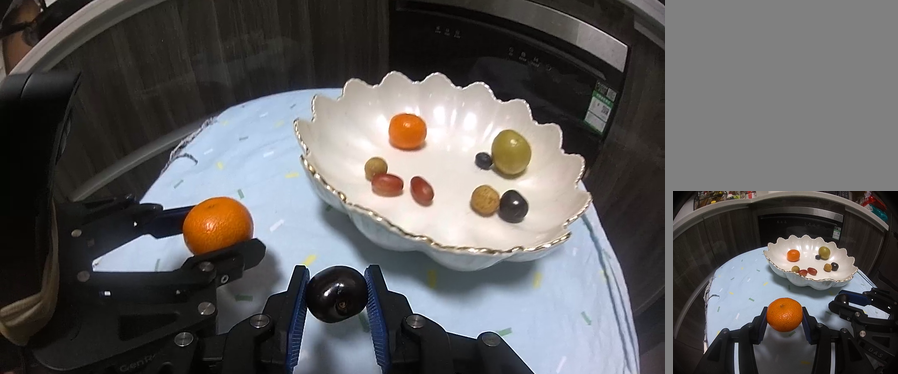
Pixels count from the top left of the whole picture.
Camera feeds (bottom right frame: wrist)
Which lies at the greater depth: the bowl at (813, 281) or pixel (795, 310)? The bowl at (813, 281).
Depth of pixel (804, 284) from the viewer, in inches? Estimated at 6.8 inches.
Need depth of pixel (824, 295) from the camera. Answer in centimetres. Roughly 20.1 centimetres from the viewpoint.
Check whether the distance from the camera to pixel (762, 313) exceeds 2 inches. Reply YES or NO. YES.
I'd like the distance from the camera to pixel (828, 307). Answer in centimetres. Roughly 11.5 centimetres from the viewpoint.
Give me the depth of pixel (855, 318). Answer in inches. Looks like 2.6 inches.
